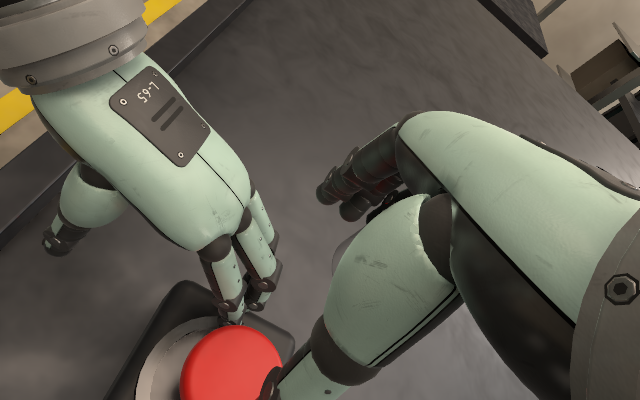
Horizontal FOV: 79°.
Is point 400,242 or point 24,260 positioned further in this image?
point 24,260

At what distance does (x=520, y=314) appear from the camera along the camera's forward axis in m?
0.062

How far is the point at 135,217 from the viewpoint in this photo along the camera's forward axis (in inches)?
12.47

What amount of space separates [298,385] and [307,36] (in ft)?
1.856

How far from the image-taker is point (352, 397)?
34.2cm

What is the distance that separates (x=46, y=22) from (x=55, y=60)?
0.044ft

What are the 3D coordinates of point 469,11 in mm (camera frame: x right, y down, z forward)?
(437, -550, 1142)

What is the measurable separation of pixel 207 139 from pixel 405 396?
1.027ft

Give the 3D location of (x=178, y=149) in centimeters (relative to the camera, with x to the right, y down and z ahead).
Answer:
(-6.3, -2.2, 17.3)

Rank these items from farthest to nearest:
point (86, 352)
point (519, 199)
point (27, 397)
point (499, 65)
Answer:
point (499, 65), point (86, 352), point (27, 397), point (519, 199)

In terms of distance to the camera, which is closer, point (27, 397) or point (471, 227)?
point (471, 227)

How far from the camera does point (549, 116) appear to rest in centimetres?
105.8

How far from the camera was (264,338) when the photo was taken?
0.734ft

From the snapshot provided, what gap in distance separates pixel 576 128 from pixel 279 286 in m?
1.149

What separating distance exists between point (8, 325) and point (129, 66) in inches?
7.45

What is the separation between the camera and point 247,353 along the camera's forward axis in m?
0.214

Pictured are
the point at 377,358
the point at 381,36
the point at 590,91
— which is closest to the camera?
the point at 377,358

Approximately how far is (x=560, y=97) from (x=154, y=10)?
1.598 meters

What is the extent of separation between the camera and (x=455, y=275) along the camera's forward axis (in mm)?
79

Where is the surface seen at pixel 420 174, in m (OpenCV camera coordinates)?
(0.027, -0.007, 0.104)

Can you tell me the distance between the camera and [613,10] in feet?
12.512

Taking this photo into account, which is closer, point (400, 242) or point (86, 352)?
point (400, 242)

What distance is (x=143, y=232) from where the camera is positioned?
0.314 meters
